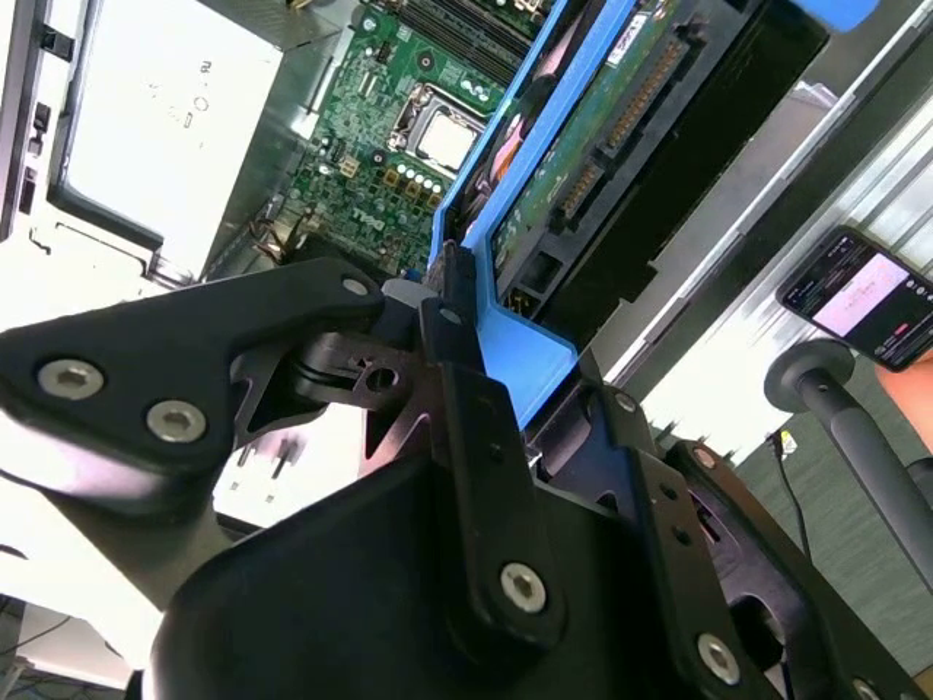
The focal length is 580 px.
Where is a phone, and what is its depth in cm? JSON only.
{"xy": [853, 290], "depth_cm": 48.3}
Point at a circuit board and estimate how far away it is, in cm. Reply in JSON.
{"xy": [403, 102], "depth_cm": 40.3}
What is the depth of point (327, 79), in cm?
39.5
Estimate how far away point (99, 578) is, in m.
0.063
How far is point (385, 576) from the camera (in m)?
0.067
